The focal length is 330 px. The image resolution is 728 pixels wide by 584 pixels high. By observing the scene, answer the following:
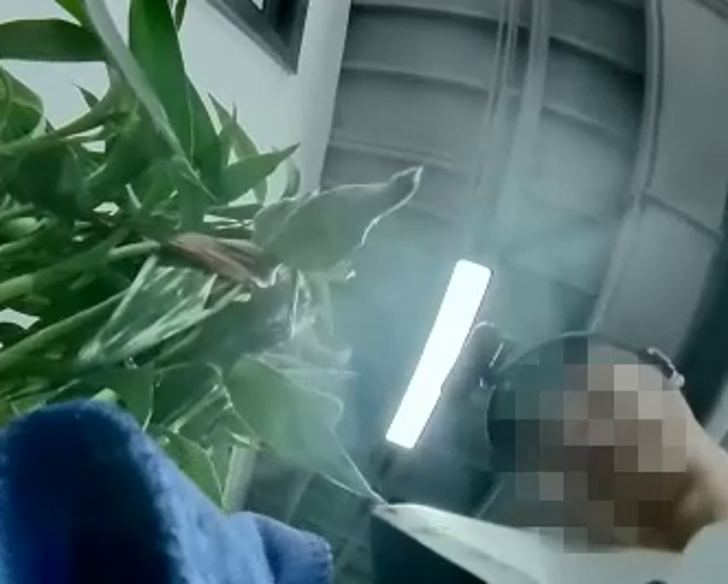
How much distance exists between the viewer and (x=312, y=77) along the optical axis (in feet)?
6.343

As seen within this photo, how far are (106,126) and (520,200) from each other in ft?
8.434

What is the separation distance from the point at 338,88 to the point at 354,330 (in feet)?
6.099

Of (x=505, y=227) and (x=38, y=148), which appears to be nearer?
(x=38, y=148)

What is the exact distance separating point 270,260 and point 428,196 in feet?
7.596

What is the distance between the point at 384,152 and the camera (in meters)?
2.447

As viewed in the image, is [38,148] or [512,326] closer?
[38,148]

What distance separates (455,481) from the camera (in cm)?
276.9

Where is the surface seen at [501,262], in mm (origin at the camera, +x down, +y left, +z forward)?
(-219, -967, 2448)

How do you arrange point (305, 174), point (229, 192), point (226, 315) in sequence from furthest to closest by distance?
point (305, 174)
point (229, 192)
point (226, 315)

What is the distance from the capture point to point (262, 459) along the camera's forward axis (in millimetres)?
3074

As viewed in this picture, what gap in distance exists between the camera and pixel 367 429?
282.3 cm

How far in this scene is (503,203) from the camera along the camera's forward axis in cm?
237.8

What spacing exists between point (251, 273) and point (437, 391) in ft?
7.707

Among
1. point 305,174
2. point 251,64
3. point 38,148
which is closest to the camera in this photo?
point 38,148

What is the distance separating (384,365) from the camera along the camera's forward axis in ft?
8.887

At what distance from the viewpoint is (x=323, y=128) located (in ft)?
7.684

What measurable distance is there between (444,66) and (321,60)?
86.7 cm

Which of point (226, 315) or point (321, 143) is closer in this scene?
point (226, 315)

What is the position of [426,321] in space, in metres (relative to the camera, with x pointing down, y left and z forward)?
(0.217, -0.474, 2.602)

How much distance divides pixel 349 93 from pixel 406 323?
1.768 meters

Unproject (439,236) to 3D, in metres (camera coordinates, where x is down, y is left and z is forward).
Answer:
(-0.397, -0.540, 2.486)

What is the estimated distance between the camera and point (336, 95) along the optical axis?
2.426 meters
